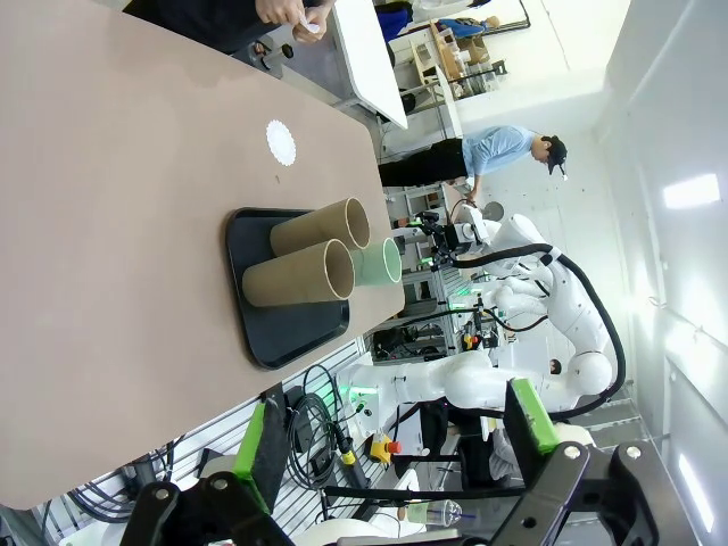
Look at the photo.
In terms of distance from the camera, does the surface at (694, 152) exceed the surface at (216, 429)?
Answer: yep
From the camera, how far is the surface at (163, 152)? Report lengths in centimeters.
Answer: Depth: 50 cm.
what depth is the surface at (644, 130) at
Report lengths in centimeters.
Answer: The surface at (644, 130) sits about 291 cm away.
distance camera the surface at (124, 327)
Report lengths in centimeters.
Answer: Depth: 41 cm.
